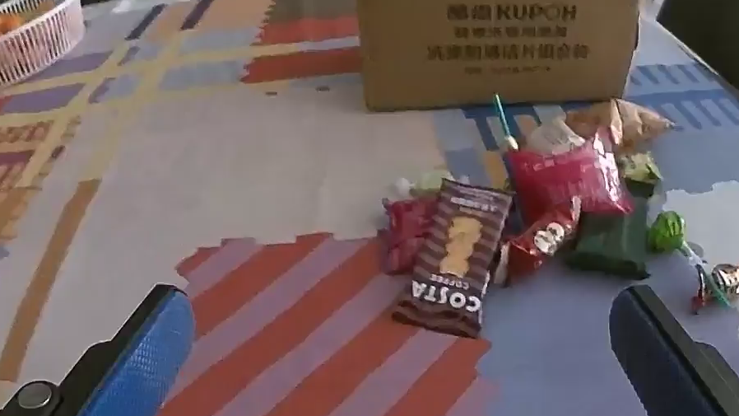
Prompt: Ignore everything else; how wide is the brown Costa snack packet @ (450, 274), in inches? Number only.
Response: 1.5

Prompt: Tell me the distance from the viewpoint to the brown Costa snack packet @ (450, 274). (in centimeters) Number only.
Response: 26.5

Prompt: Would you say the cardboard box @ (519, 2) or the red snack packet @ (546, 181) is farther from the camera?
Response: cardboard box

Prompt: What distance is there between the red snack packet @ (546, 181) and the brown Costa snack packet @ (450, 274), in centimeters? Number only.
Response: 8.0

